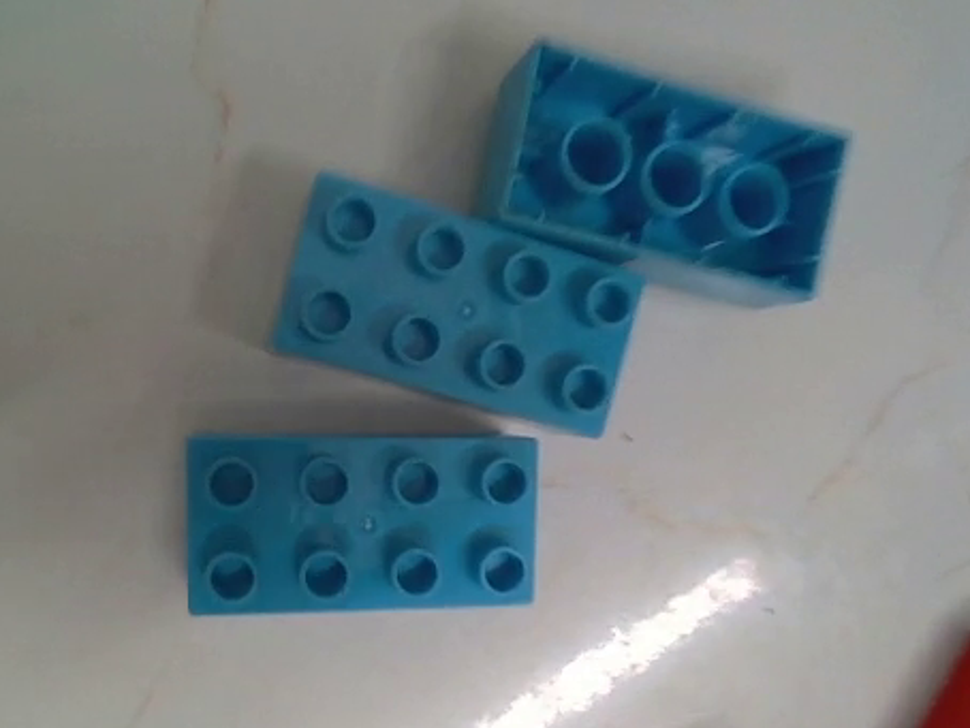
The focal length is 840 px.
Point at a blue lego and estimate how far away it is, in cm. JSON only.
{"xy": [302, 524], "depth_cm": 14.7}
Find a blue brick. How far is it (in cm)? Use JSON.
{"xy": [691, 188], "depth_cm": 15.3}
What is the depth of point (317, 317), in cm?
14.4
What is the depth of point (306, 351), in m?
0.145
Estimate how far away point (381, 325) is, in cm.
14.6
